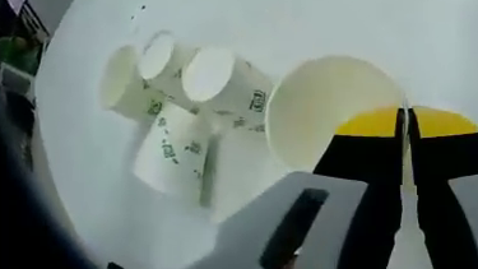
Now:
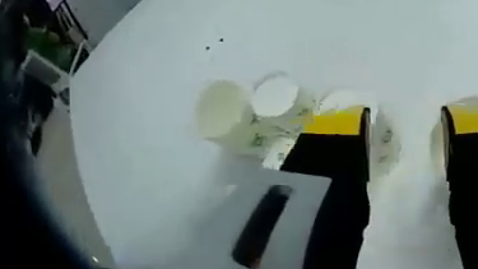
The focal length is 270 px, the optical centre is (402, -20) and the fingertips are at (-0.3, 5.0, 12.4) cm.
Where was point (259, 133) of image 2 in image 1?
[155, 99]
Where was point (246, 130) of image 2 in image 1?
[141, 95]
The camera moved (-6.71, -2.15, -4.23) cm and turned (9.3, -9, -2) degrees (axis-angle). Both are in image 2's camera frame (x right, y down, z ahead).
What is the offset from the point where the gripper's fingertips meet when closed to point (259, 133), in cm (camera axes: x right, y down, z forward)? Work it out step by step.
Match in image 1: (155, 99)
Lens distortion: too large to triangulate
Depth ≈ 21.7 cm
Right of the camera ≈ -14.8 cm
Down from the camera ≈ 15.8 cm
Offset = (right, down, depth) - fingertips = (-14.8, 15.8, 21.7) - (-0.3, 5.0, 12.4) = (-14.5, 10.8, 9.3) cm
Is that point where the fingertips would close? no
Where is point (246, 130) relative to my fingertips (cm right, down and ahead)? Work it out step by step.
Match in image 1: (141, 95)
Lens distortion: too large to triangulate
Depth ≈ 19.8 cm
Right of the camera ≈ -15.0 cm
Down from the camera ≈ 14.5 cm
Offset = (right, down, depth) - fingertips = (-15.0, 14.5, 19.8) - (-0.3, 5.0, 12.4) = (-14.7, 9.5, 7.4) cm
Is that point where the fingertips would close? no
